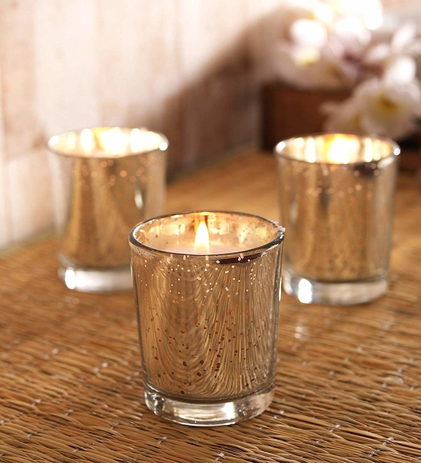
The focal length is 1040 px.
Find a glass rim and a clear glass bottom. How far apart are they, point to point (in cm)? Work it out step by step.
Glass rim: at (184, 213), depth ≈ 39.6 cm
Clear glass bottom: at (207, 409), depth ≈ 36.8 cm
Difference across the image ≈ 7.0 cm
Depth difference = 39.6 - 36.8 = 2.8 cm
Total distance = √(difference across the image² + depth difference²) = √(7.0² + 2.8²) = 7.5 cm
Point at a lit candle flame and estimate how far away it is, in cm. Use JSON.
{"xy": [202, 239], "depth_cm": 39.0}
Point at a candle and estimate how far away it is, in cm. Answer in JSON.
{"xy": [207, 313], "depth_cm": 35.7}
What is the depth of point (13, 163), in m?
0.55
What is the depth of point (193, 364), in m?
0.36
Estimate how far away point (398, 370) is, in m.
0.41
